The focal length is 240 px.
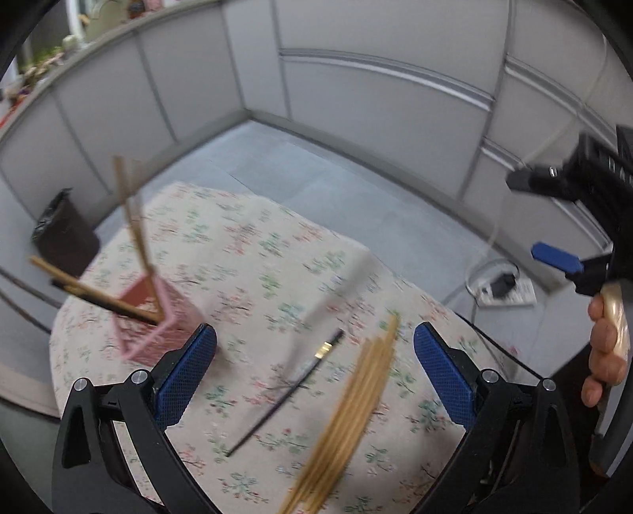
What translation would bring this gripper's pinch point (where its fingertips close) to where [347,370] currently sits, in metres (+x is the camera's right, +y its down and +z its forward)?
(0.032, 0.084, 0.106)

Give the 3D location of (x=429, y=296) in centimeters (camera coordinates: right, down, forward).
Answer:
(13.6, 4.6, 27.1)

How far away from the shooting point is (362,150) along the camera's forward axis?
768 mm

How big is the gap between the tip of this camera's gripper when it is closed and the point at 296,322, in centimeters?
14.2

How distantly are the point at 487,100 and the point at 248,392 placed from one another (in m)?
0.661

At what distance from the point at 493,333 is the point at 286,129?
1.138 metres

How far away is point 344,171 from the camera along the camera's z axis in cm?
82.0

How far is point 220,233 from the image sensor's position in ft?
1.126

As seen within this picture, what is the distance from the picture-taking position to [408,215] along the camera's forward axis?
2.257 ft

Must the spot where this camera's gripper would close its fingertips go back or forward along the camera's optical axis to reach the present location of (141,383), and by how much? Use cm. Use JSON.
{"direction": "back", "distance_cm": 7.3}

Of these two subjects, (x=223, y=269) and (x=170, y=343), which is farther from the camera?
(x=223, y=269)

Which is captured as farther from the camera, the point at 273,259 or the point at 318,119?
the point at 318,119

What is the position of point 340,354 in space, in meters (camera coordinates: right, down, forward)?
(0.025, 0.104, 0.247)

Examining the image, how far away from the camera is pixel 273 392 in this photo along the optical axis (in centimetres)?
22.6

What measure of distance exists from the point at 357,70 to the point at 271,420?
77.9cm

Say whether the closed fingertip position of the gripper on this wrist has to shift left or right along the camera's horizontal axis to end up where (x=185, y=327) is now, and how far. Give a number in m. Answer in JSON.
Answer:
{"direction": "left", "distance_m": 0.121}

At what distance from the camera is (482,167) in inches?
18.34

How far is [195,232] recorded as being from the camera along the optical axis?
0.349 meters

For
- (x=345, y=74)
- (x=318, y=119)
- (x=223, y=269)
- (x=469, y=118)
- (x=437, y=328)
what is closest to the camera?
(x=437, y=328)

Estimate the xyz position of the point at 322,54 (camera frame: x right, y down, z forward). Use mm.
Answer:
(17, -623, 553)

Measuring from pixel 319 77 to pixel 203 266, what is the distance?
2.299ft

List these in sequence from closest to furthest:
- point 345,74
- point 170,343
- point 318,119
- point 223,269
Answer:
point 170,343 < point 223,269 < point 345,74 < point 318,119

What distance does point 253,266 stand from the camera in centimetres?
31.6

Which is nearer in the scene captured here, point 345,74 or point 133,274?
point 133,274

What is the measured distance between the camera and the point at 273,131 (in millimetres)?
1042

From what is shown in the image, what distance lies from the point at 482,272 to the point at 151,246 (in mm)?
768

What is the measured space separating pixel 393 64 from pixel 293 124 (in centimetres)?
56.8
